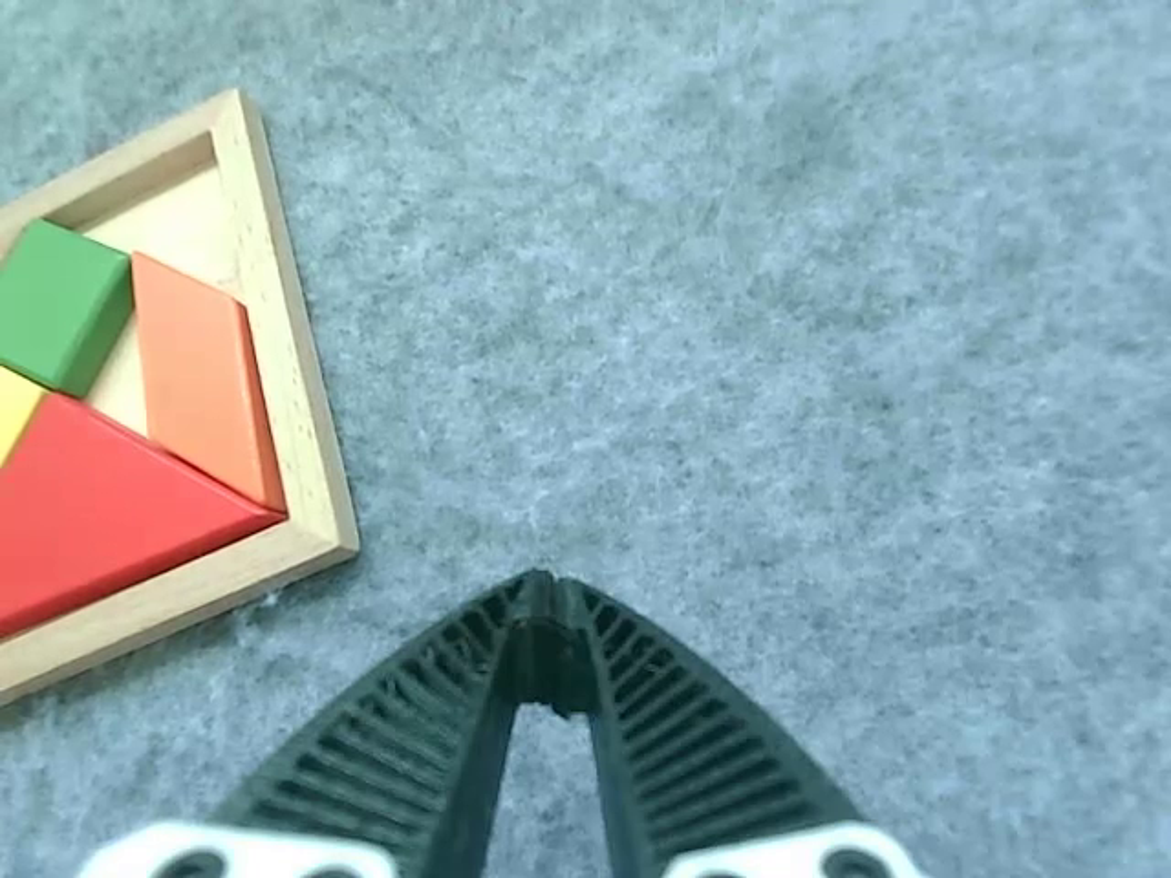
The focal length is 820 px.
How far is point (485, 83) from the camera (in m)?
0.19
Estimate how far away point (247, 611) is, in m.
0.17
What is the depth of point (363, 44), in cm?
20.4
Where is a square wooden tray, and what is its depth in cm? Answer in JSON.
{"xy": [185, 192], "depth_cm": 20.3}
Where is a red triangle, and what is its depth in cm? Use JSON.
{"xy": [103, 511], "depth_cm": 17.4}
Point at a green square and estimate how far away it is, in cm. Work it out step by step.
Location: (66, 302)
Endpoints: (23, 373), (89, 240)
Size in the image = √((89 − 23)² + (373 − 240)²) = 148 px
True size ≈ 3.4 cm
Depth = focal length × true size ÷ size in the image = 820 × 3.4 ÷ 148 = 18.8 cm
